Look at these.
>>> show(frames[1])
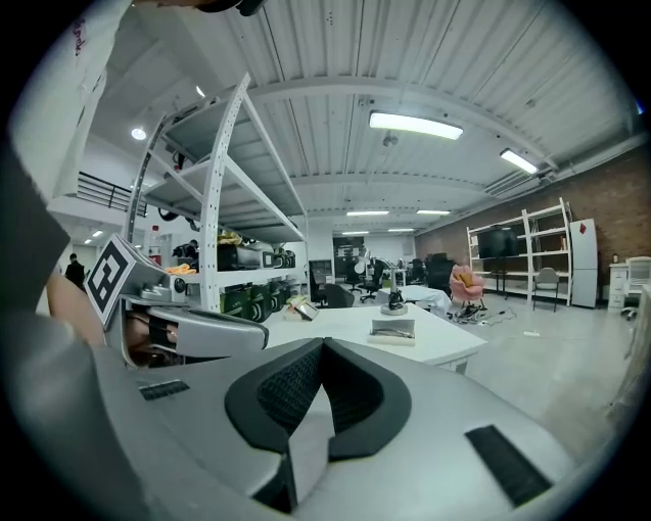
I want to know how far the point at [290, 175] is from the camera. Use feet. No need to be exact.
9 ft or so.
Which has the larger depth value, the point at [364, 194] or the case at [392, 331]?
Farther: the point at [364, 194]
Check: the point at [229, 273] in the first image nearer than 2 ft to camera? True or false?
true
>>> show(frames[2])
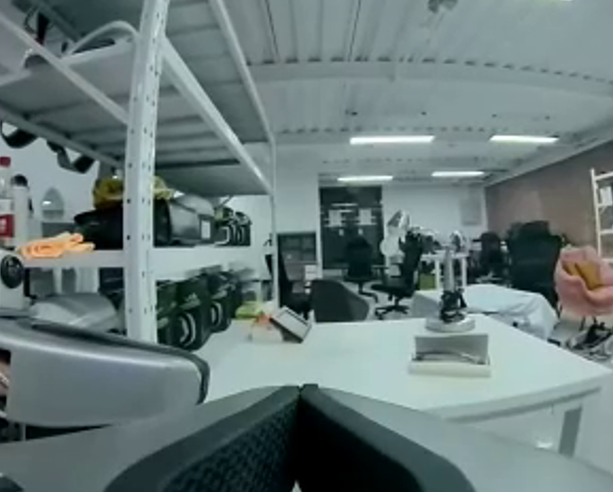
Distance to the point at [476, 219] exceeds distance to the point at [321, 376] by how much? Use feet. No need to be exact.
Depth difference is 14 ft.
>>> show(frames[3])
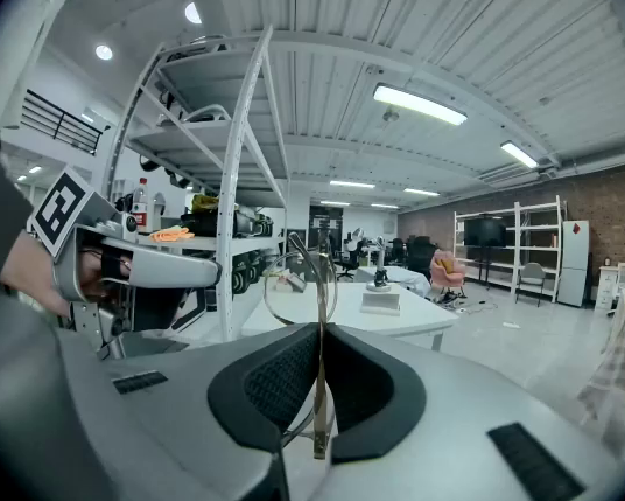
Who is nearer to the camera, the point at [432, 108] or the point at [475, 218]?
The point at [432, 108], by the look of it.
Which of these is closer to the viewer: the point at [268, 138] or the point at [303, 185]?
Should be the point at [268, 138].
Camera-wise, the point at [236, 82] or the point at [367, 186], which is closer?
The point at [236, 82] is the nearer one.
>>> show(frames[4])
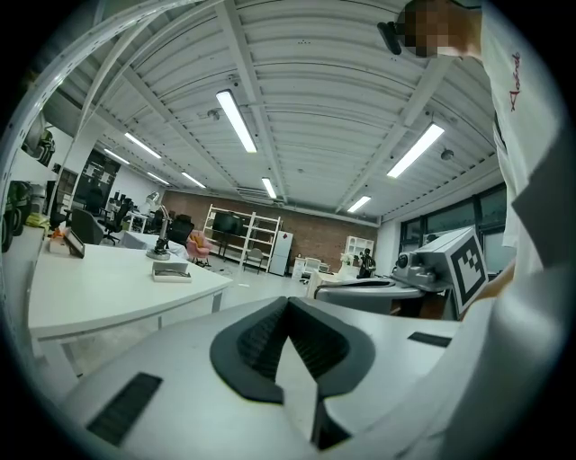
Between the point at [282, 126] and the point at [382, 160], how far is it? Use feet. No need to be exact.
Approximately 6 ft.
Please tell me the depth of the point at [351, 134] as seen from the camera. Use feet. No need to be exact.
That's 6 ft.
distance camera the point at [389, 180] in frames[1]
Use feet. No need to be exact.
The point at [389, 180] in frames[1] sits about 9 ft away.
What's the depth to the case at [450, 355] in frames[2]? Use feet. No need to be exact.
I'd say 2 ft.
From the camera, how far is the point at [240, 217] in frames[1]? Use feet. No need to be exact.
Somewhere near 4 ft.
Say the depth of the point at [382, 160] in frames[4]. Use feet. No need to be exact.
Around 6 ft.
